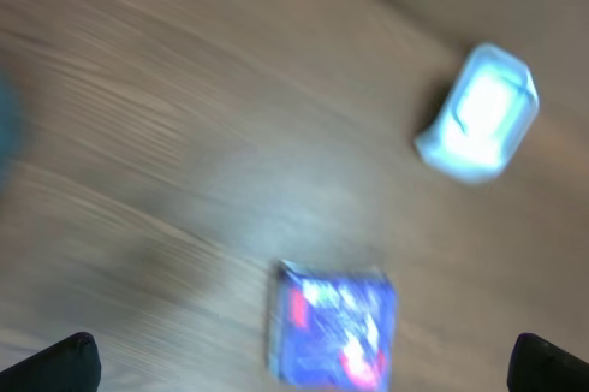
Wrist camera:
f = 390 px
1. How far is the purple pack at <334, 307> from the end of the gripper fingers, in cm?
~33.2 cm.
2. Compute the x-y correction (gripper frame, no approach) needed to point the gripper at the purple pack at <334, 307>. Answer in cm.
Right: 4.1 cm and down: 19.8 cm.
